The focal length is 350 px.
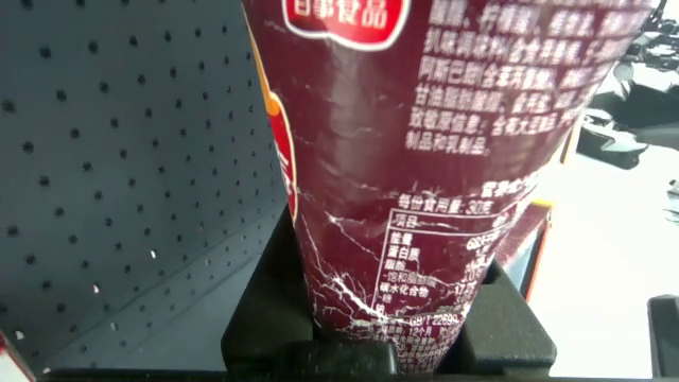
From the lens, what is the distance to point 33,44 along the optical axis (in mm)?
178

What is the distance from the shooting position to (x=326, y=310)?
0.069 meters

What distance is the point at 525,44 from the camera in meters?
0.038

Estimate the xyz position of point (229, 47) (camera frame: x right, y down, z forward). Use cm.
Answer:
(-9.3, -12.5, 29.0)

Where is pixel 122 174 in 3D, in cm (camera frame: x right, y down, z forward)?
(-15.6, -1.5, 24.7)

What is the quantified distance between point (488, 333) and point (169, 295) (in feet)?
1.071

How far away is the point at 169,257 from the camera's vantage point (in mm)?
311

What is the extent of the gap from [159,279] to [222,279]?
84 mm

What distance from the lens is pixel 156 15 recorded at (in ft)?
0.752

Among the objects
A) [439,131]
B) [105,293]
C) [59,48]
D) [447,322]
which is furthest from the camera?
[105,293]

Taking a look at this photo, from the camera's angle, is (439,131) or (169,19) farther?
(169,19)

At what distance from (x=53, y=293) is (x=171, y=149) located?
0.127m

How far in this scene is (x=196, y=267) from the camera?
34.6 cm

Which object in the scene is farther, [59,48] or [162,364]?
[162,364]

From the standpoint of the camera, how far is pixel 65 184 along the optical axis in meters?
0.215

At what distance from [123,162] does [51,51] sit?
3.18 inches

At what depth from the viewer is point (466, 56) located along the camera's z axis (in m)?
0.039

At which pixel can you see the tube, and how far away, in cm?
[425, 159], 4.6 cm
